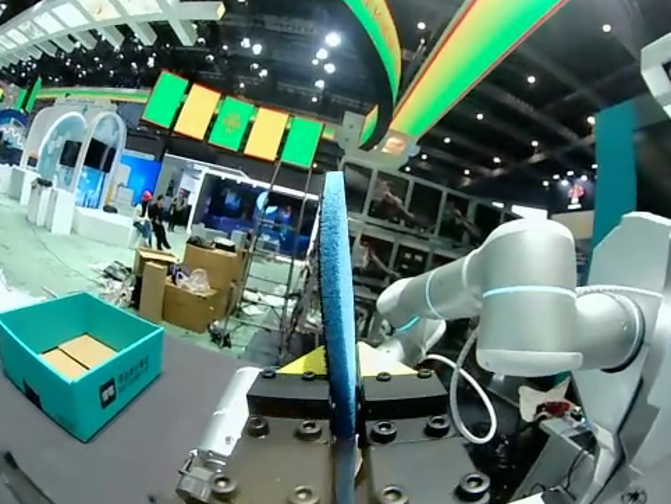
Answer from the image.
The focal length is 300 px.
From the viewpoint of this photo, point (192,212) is 240 in away.
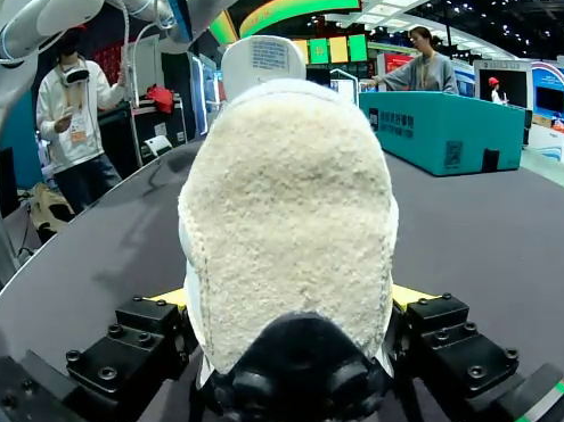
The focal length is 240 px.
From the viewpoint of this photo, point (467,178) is 13 in away.
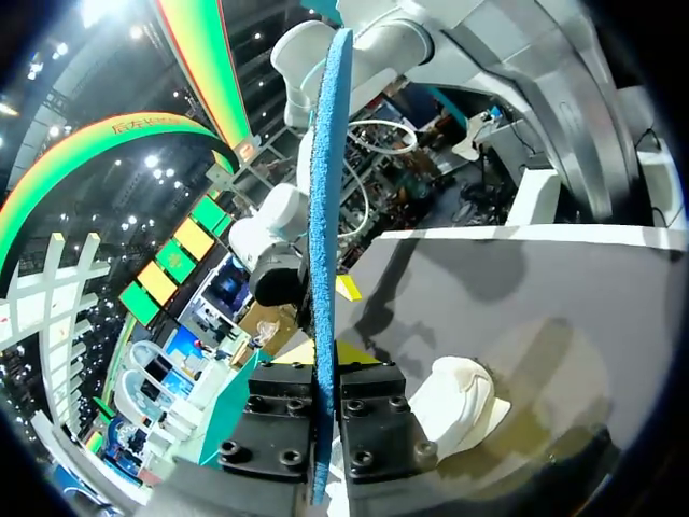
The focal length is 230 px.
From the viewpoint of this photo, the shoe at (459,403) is 6 in away.
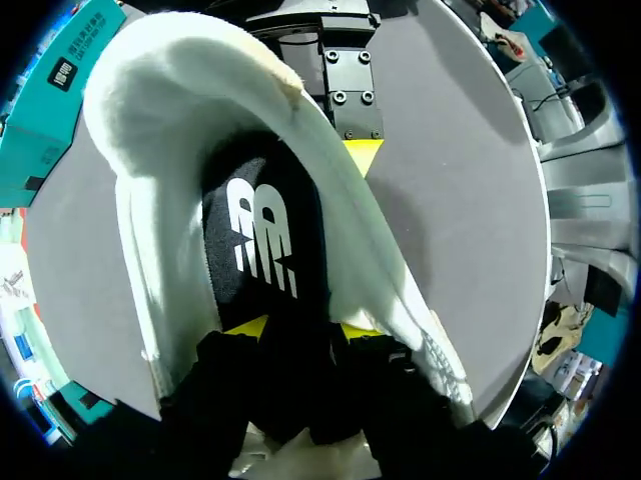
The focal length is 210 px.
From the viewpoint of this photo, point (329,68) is 3 in away.
